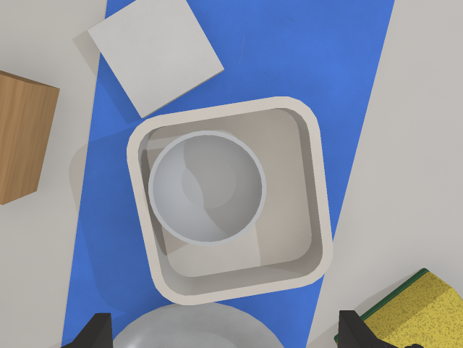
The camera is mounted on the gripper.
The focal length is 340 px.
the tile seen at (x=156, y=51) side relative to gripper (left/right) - Left
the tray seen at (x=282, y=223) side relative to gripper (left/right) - Right
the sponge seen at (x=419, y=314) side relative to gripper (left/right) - Right
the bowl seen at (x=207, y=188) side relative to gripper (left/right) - Left
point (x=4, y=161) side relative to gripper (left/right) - Left
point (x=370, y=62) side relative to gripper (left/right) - Right
